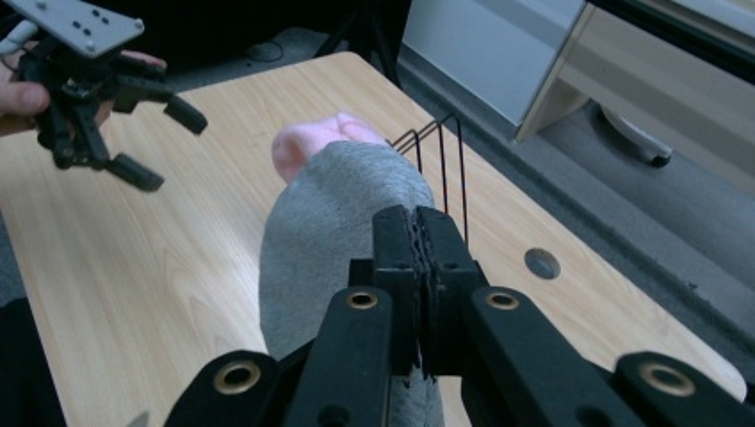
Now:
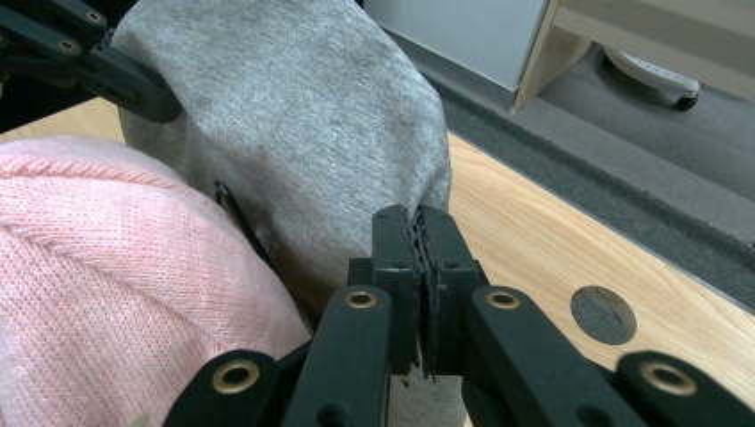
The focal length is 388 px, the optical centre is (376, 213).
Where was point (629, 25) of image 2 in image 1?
[617, 90]
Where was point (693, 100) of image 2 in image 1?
[666, 160]
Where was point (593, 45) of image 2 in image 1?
[590, 100]
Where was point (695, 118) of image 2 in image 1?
[665, 175]
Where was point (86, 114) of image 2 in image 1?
[224, 90]
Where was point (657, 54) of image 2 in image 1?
[636, 116]
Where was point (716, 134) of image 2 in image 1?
[680, 191]
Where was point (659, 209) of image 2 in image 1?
[621, 243]
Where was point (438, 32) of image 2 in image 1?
[462, 65]
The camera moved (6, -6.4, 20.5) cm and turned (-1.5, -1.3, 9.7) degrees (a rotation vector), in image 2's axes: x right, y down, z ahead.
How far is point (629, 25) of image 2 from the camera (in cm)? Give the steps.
Same point in image 1: (617, 90)
Lens distortion: small
With the camera's turn undone = (617, 90) rotated by (1.5, 1.3, -9.7) degrees = (606, 36)
Parallax in x = 606 - 629 = -23 px
Pixels from centre = 606 - 376 = 230 px
Depth = (focal length × move right - pixels from centre × move ahead) / parallax = (388 × 6 - 230 × 20.5) / (-23) = (2328 - 4715) / (-23) = -2387 / (-23) = 103.8 cm
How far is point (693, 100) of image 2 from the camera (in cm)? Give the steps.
Same point in image 1: (666, 160)
Lens distortion: small
With the camera's turn undone = (666, 160) rotated by (1.5, 1.3, -9.7) degrees = (667, 99)
Parallax in x = 667 - 693 = -26 px
Pixels from centre = 667 - 376 = 291 px
Depth = (focal length × move right - pixels from centre × move ahead) / parallax = (388 × 6 - 291 × 20.5) / (-26) = (2328 - 5965.5) / (-26) = -3637.5 / (-26) = 139.9 cm
